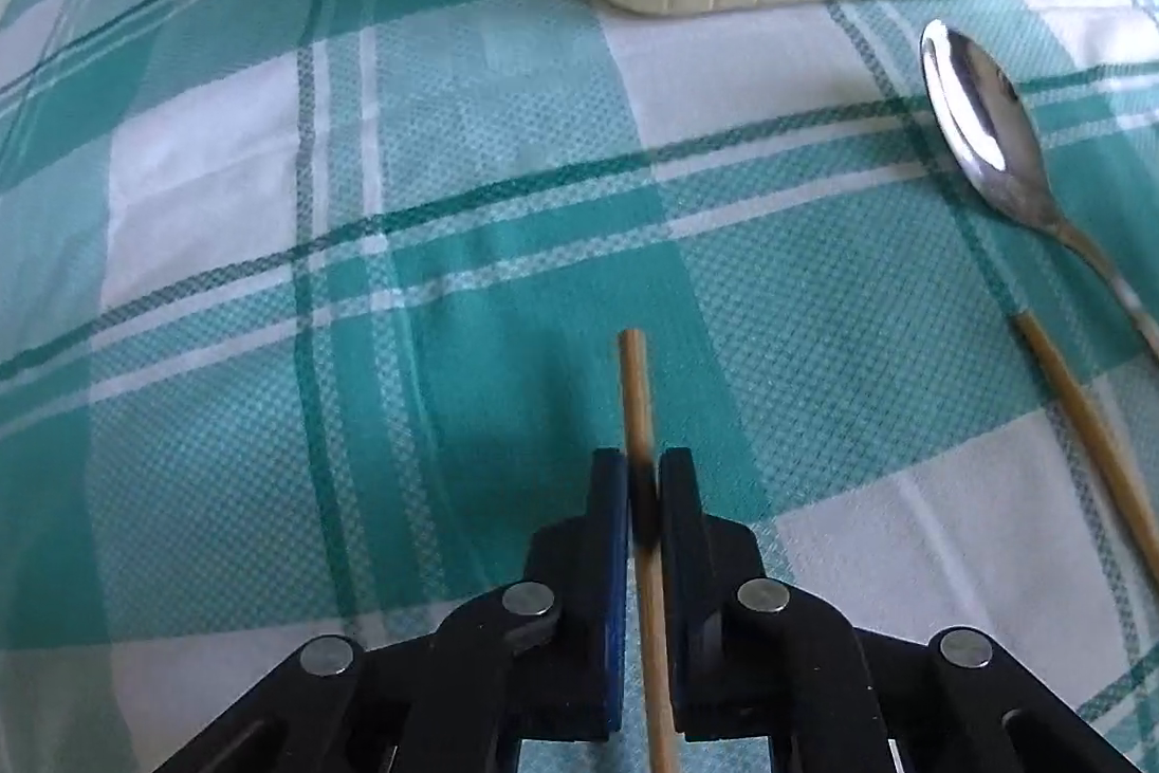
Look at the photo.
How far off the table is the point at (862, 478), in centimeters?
0.0

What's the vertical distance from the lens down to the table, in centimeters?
14.2

